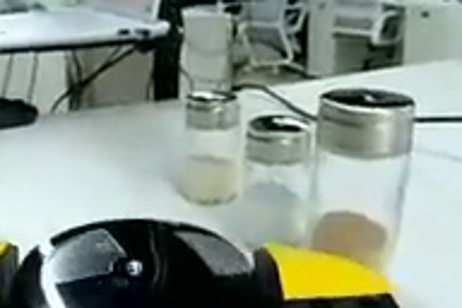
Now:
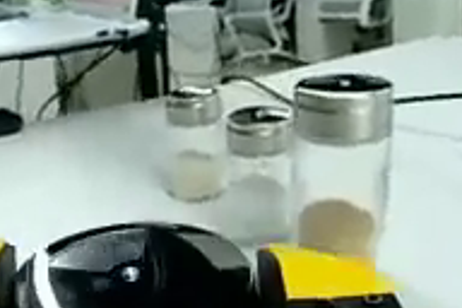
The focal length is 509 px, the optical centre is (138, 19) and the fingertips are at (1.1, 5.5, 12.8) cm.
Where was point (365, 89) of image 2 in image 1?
[388, 105]
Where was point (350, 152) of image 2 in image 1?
[368, 166]
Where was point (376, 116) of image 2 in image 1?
[397, 133]
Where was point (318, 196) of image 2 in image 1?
[334, 207]
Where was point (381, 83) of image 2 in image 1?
[403, 100]
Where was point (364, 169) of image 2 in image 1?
[381, 183]
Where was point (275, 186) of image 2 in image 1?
[289, 194]
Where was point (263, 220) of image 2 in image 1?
[275, 226]
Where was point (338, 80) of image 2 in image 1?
[361, 95]
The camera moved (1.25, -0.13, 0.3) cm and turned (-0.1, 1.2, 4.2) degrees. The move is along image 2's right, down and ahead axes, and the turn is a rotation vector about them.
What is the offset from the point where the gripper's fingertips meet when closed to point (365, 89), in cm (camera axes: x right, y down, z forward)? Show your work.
Same point in image 1: (388, 105)
Lens distortion: too large to triangulate
Estimated depth: about 23.6 cm
Right of the camera: about 11.4 cm
Down from the camera: about 3.5 cm
Offset = (right, down, depth) - fingertips = (11.4, 3.5, 23.6) - (1.1, 5.5, 12.8) = (10.3, -2.0, 10.8) cm
Between the fingers? no
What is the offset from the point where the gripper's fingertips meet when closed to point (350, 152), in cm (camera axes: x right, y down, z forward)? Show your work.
Same point in image 1: (368, 166)
Lens distortion: too large to triangulate
Estimated depth: about 23.3 cm
Right of the camera: about 10.6 cm
Down from the camera: about 6.7 cm
Offset = (right, down, depth) - fingertips = (10.6, 6.7, 23.3) - (1.1, 5.5, 12.8) = (9.5, 1.2, 10.5) cm
Between the fingers? no
